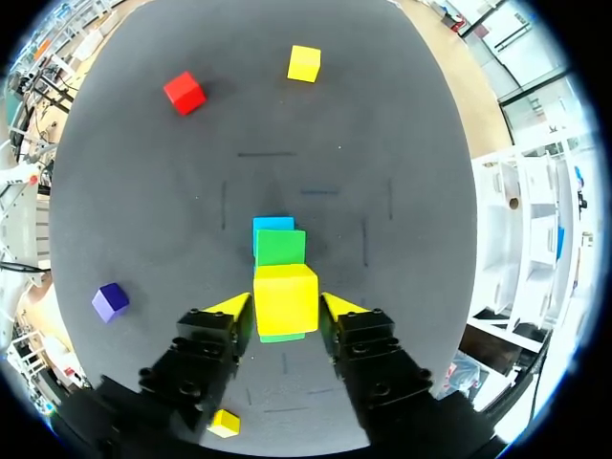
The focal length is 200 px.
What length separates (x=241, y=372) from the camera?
166 millimetres

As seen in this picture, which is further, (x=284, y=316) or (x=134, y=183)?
(x=134, y=183)

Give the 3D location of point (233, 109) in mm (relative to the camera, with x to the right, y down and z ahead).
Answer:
(-60, -113, 172)

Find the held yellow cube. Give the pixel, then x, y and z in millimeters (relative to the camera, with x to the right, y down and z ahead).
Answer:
[285, 299], at (-4, 37, 92)

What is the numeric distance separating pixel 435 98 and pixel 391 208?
200mm

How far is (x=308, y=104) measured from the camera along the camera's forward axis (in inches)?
7.04

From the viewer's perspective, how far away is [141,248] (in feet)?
0.522

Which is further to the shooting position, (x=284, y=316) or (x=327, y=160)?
(x=327, y=160)

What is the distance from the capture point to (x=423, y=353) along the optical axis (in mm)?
188

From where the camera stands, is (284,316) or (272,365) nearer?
(284,316)

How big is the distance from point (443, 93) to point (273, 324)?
1.212 ft

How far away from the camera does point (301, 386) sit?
0.172 metres

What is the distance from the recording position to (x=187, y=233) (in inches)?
6.50

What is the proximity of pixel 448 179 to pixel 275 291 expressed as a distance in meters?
0.240

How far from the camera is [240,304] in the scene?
94 millimetres

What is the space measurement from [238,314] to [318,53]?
0.762ft

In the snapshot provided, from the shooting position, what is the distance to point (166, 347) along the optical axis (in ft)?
0.518

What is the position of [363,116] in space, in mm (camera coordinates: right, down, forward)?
(74, -114, 184)
